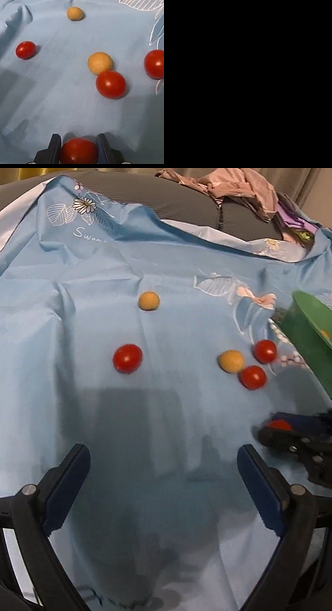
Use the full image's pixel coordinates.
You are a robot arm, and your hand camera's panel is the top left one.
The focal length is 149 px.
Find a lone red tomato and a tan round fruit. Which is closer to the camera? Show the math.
Lone red tomato: at (25, 50), depth: about 18.9 cm
Tan round fruit: at (100, 62), depth: about 14.6 cm
Comparison: 14.6 < 18.9
Closer to the camera: tan round fruit
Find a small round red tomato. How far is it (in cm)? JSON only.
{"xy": [78, 154], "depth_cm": 10.1}
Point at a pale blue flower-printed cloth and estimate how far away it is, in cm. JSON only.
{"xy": [55, 103], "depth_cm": 15.3}
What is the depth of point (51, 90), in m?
0.163
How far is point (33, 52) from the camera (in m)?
0.195
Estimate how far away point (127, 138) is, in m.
0.118
